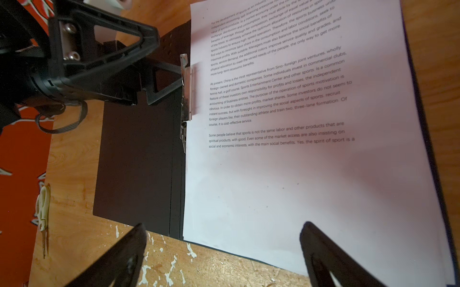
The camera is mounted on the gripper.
[request] With pixel x growing to the right, is the x of the metal clip minus the x of the printed page negative or positive? Return JSON.
[reply] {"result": "negative"}
[request] If the image is split into two equal columns numbered 0 and 1 from the left, which holds the printed page, column 1 or column 0? Return JSON.
[reply] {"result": "column 1"}
[request] Which would a lidar pulse from the camera bounce back from sooner: the metal clip or the printed page? Return JSON.
[reply] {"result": "the printed page"}
[request] A shout from the camera bounces off each object. Which of the printed page or the metal clip sends its echo back quicker? Return JSON.
[reply] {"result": "the printed page"}
